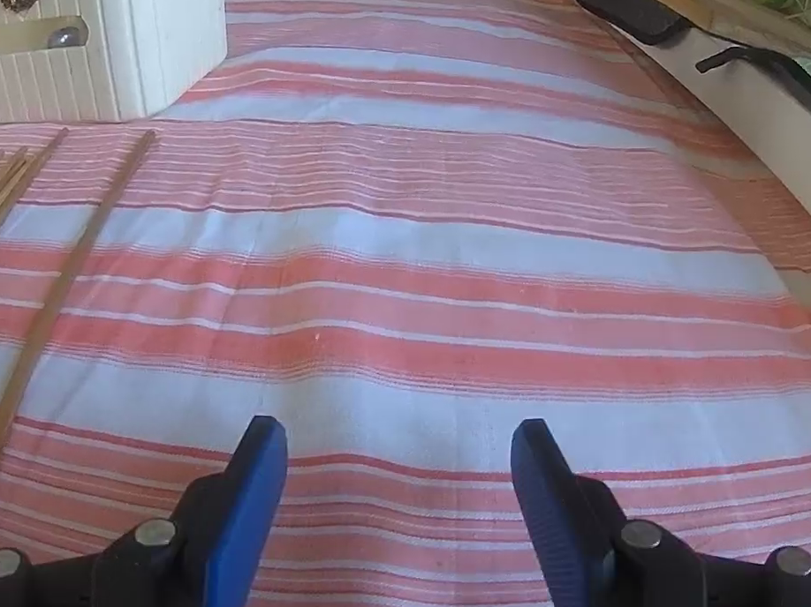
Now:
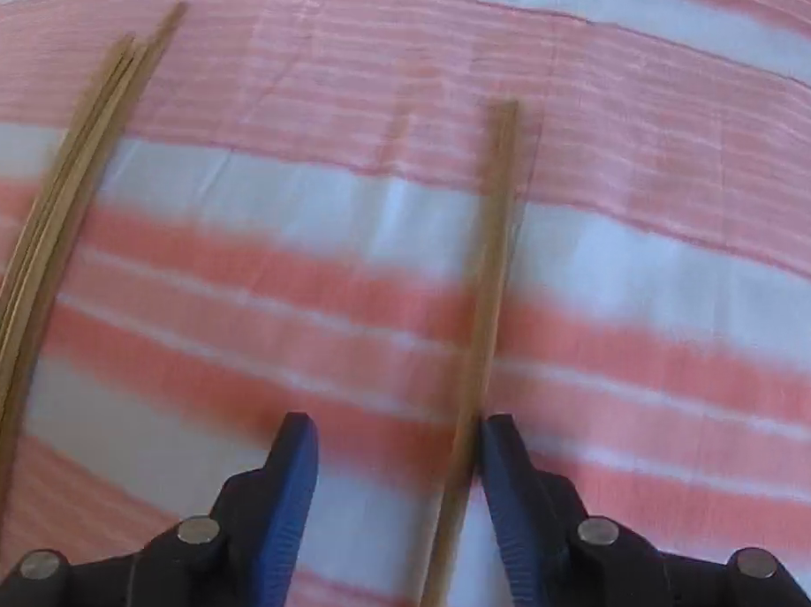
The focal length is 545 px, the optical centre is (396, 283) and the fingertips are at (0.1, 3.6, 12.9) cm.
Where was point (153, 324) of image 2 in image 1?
[34, 300]
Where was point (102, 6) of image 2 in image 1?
[2, 134]
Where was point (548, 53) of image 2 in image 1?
[319, 141]
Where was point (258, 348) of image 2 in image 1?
[114, 303]
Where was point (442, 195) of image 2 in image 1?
[245, 215]
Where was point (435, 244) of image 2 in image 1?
[238, 239]
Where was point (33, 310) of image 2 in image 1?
out of view
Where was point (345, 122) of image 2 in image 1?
[180, 186]
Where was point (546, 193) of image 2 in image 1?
[314, 203]
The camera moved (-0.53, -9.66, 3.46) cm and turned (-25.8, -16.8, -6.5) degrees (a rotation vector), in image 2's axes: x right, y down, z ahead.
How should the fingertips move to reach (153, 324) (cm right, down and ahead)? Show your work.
In image 1: (34, 300)
Lens distortion: large, but it mostly cancels out here
Corrected for the turn = (34, 300) rotated by (25.8, 16.8, 6.5) degrees = (223, 22)
Shift in y = 22 - 324 = -302 px
Pixels from centre = 22 - 283 = -261 px
Depth = (focal length * move down - pixels from centre * move ahead) / shift = (545 * (-9.66) - (-261) * 3.46) / (-302) = (-5264.7 - (-903.06)) / (-302) = -4361.64 / (-302) = 14.4 cm
Right of the camera: about -6.9 cm
Down from the camera: about 1.2 cm
From the fingertips = (right, down, depth) - fingertips = (-6.9, 1.2, 14.4) - (0.1, 3.6, 12.9) = (-7.0, -2.4, 1.5) cm
Would closing now pinch that exact spot? no
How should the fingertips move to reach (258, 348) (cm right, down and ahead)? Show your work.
In image 1: (114, 303)
Lens distortion: large, but it mostly cancels out here
Corrected for the turn = (114, 303) rotated by (25.8, 16.8, 6.5) degrees = (293, 30)
Shift in y = 30 - 348 = -318 px
Pixels from centre = 30 - 283 = -253 px
Depth = (focal length * move down - pixels from centre * move ahead) / shift = (545 * (-9.66) - (-253) * 3.46) / (-318) = (-5264.7 - (-875.38)) / (-318) = -4389.32 / (-318) = 13.8 cm
Right of the camera = (x - centre x) * depth / focal length = (258 - 396) * 13.8 / 545 = -3.5 cm
Down from the camera = (y - centre y) * depth / focal length = (348 - 283) * 13.8 / 545 = 1.6 cm
From the fingertips = (right, down, depth) - fingertips = (-3.5, 1.6, 13.8) - (0.1, 3.6, 12.9) = (-3.6, -2.0, 0.9) cm
Would closing now pinch that exact spot? maybe
